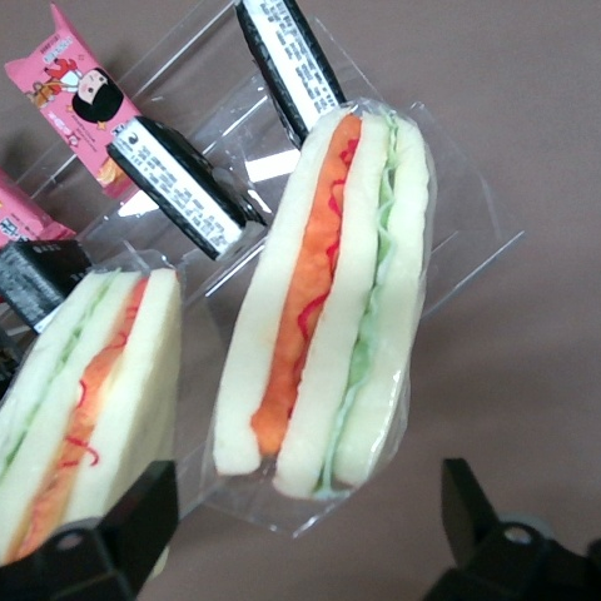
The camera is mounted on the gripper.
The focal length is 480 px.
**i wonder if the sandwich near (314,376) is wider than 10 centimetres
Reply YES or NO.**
NO

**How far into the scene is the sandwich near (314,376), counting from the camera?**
Maybe 0.133 metres.

